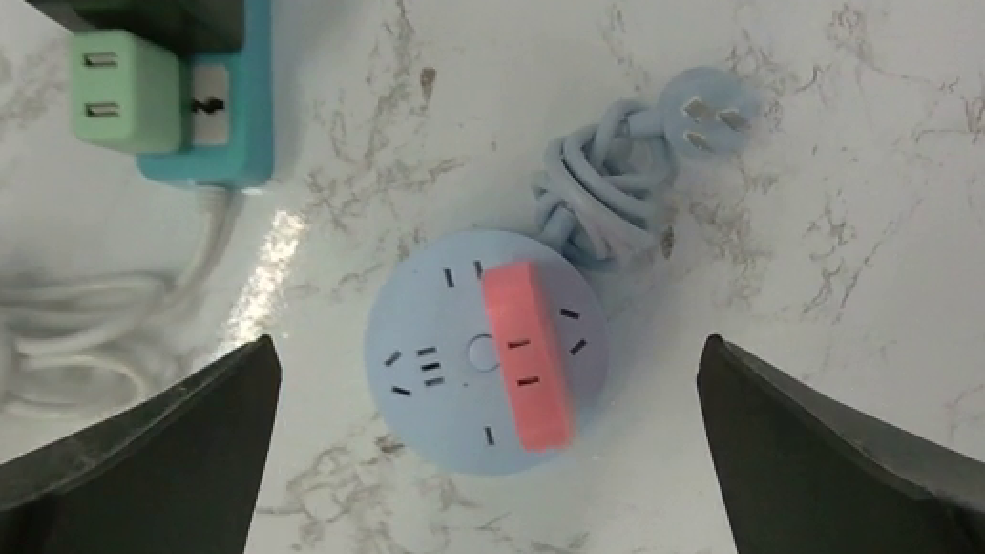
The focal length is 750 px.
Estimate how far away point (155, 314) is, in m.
0.341
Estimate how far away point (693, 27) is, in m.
0.330
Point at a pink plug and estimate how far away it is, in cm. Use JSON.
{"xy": [529, 358], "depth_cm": 24.3}
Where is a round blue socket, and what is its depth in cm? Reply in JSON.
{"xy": [428, 358], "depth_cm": 30.3}
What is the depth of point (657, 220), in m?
0.329
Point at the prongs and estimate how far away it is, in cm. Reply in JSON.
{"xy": [714, 117], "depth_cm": 30.4}
